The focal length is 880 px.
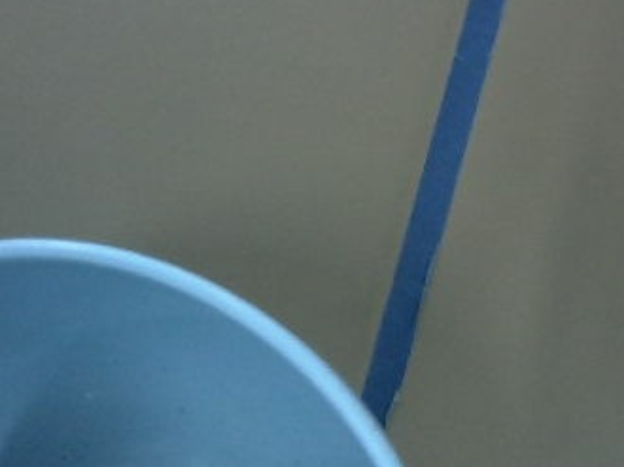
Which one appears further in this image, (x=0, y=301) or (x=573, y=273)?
(x=573, y=273)

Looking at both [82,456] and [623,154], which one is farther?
[623,154]

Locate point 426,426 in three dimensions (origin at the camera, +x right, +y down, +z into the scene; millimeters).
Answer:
(30, 50, 225)

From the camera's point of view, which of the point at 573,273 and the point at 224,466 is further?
the point at 573,273

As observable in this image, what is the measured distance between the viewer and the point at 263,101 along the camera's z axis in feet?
0.74

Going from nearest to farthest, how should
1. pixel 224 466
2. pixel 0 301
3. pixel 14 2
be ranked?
1. pixel 0 301
2. pixel 224 466
3. pixel 14 2

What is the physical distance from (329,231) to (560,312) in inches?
2.61

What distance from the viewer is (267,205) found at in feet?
0.73

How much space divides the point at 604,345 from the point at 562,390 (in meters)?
0.02

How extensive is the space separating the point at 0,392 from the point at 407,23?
13.4cm

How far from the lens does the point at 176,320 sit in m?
0.17

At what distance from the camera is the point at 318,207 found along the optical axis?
22.5 centimetres

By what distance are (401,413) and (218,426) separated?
0.187ft

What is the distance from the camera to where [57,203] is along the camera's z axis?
217 mm

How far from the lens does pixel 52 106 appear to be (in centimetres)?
21.8

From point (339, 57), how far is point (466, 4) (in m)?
0.04

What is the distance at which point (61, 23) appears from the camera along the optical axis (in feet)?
0.72

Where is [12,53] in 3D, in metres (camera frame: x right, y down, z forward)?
(-0.071, -0.043, 0.218)

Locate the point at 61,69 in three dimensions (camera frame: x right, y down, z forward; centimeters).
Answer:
(-6.0, -3.9, 21.9)

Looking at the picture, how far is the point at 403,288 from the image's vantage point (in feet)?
0.74

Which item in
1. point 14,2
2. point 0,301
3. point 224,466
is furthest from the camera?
point 14,2

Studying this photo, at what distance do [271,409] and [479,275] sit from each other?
0.246 feet

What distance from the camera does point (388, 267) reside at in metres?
0.23
